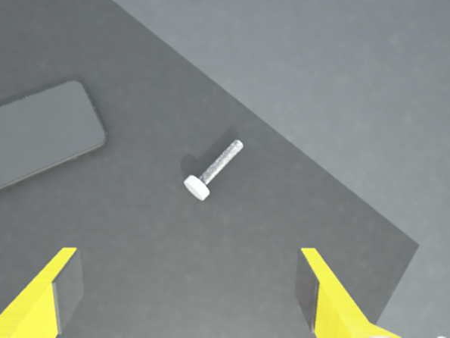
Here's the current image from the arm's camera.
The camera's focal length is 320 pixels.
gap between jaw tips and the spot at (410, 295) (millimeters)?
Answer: 266 mm.
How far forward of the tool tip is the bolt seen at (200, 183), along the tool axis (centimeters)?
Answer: 15.6 cm.
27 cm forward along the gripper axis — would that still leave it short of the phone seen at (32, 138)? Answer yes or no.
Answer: No.
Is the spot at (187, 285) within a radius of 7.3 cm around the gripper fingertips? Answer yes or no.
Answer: No.
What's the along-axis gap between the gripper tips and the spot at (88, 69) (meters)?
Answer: 0.235 m.
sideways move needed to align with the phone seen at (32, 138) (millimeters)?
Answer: Left 154 mm.
